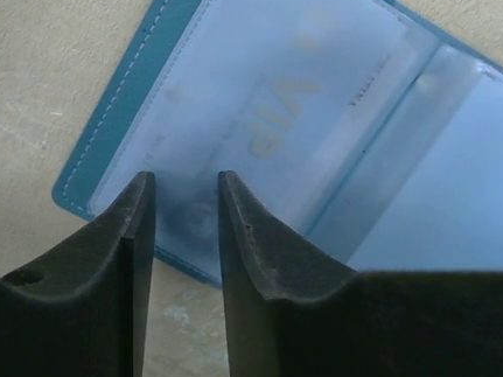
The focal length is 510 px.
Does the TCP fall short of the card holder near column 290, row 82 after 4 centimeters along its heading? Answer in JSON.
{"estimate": false}
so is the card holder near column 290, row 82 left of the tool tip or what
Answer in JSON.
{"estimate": false}
